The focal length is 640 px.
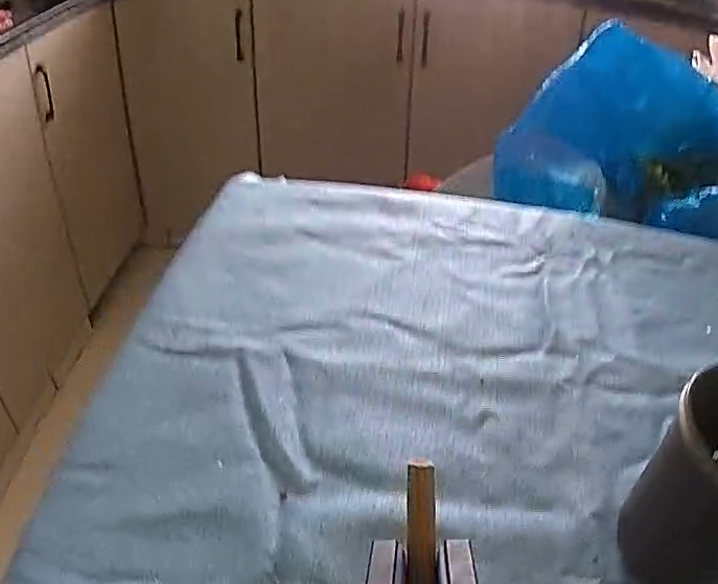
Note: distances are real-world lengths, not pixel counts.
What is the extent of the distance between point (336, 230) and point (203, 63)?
112.1 cm

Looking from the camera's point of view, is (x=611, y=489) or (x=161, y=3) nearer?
(x=611, y=489)

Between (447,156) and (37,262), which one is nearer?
(37,262)

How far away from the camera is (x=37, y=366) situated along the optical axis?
1.279 m

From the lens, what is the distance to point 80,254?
56.61 inches

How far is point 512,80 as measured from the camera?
1390 mm

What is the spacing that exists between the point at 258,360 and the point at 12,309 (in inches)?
38.99

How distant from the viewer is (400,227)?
0.538 m

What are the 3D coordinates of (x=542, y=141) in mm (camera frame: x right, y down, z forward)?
(213, -183, 730)

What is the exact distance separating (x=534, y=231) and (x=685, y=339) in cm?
16.3

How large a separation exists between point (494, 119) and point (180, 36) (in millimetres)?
774

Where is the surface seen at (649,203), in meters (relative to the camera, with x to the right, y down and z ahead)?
(0.390, -0.131, 0.809)

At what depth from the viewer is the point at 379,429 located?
36.6 cm

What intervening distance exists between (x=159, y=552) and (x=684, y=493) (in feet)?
0.842

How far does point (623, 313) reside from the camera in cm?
45.8

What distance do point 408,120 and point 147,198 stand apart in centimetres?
75.4

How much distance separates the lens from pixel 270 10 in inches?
53.87

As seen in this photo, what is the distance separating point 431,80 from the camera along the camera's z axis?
1422 mm

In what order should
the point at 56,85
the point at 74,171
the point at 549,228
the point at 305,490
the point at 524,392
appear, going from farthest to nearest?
the point at 74,171 → the point at 56,85 → the point at 549,228 → the point at 524,392 → the point at 305,490

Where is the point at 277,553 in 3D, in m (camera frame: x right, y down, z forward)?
(-0.043, 0.128, 0.301)

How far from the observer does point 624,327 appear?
44.5 centimetres

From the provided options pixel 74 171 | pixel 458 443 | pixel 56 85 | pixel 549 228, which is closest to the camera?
pixel 458 443

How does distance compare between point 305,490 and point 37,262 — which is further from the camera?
point 37,262
